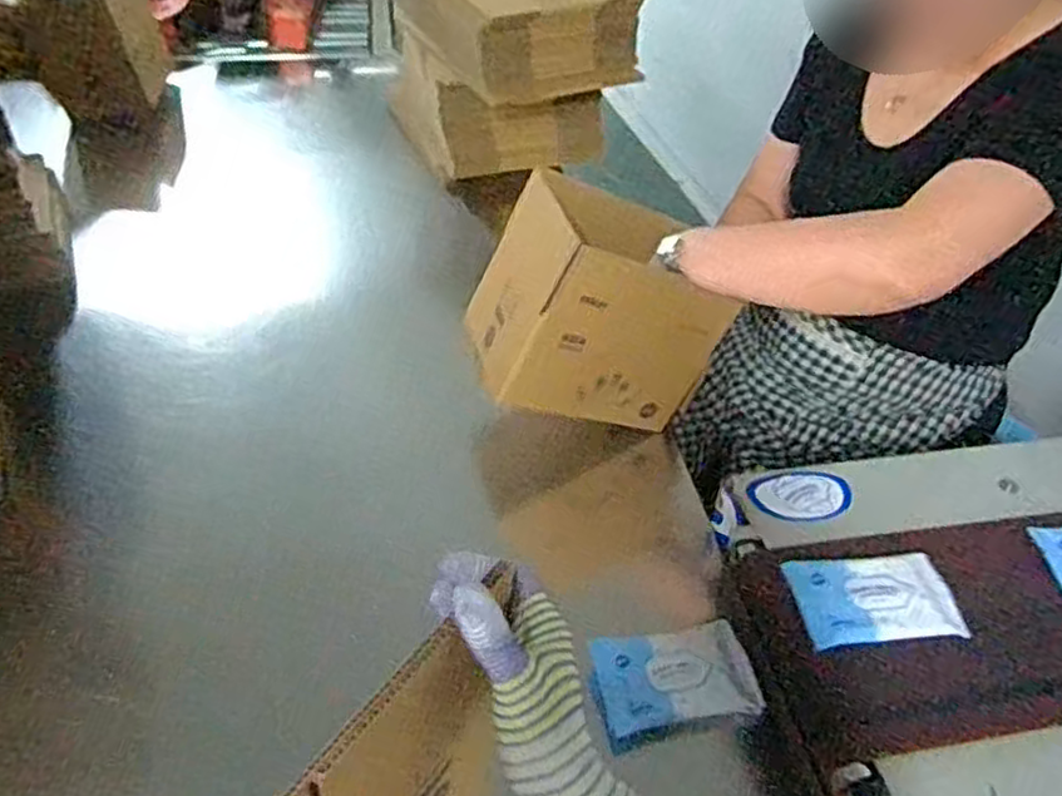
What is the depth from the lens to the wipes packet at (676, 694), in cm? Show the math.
Opposite edges: (593, 698), (750, 662)
Real size across the view: about 14.2 cm
Apparent size = sqrt((750 - 593)^2 + (698 - 662)^2) = 161 px
Focal length: about 810 px
Distance = focal length * real size / apparent size = 810 * 14.2 / 161 = 71.4 cm
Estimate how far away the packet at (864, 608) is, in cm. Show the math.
Opposite edges: (780, 565), (971, 635)
Real size across the view: about 17.5 cm
Apparent size = sqrt((971 - 780)^2 + (635 - 565)^2) = 203 px
Distance = focal length * real size / apparent size = 810 * 17.5 / 203 = 69.8 cm
